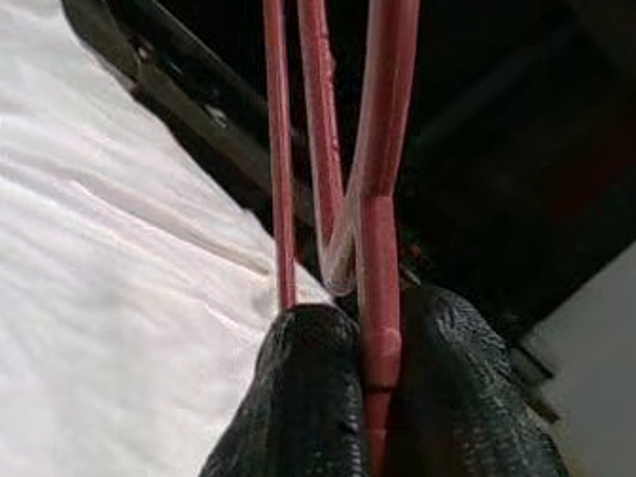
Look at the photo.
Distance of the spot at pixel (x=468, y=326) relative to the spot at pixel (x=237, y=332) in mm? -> 396 mm.
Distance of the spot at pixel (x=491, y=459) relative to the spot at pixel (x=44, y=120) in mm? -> 460 mm.
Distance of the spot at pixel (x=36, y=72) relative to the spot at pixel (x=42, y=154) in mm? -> 122 mm.
